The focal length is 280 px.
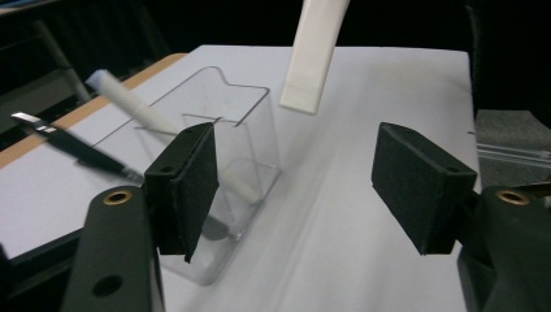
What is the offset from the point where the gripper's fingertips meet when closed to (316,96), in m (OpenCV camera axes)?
(0.009, -0.034, 0.021)

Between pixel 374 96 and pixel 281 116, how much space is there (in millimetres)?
121

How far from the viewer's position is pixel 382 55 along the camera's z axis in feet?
1.473

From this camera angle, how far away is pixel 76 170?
32.3cm

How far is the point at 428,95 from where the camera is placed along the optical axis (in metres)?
0.341

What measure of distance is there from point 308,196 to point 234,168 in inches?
3.20

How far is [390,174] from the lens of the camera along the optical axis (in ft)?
0.317

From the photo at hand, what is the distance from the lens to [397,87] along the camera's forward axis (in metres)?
0.364

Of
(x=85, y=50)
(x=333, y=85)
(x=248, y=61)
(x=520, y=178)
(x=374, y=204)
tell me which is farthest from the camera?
(x=85, y=50)

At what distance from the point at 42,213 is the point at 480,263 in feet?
1.145

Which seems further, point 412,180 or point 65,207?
point 65,207

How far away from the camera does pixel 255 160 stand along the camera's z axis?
8.53 inches

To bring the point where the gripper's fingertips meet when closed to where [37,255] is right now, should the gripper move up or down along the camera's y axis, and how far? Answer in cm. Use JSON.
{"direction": "down", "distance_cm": 1.7}

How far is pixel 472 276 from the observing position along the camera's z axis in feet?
0.217

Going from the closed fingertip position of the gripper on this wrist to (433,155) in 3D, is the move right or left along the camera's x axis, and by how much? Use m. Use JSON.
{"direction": "right", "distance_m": 0.034}

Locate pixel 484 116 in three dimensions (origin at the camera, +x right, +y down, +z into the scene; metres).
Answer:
(0.929, -0.171, 1.234)

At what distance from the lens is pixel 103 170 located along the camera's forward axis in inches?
5.96

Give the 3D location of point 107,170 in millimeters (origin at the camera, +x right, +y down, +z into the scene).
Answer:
(-93, 9, 156)

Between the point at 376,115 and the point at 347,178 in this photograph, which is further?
the point at 376,115

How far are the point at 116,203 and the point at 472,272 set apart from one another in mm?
88

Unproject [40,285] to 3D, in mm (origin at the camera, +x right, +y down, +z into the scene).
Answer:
(-52, 29, 63)

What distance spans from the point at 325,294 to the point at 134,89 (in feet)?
1.523

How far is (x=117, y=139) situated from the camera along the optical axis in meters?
0.173

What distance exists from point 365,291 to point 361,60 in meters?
0.368

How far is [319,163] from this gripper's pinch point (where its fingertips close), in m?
0.165

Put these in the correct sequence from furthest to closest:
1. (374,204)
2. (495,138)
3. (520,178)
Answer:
(495,138)
(520,178)
(374,204)

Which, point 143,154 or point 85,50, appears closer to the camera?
point 143,154
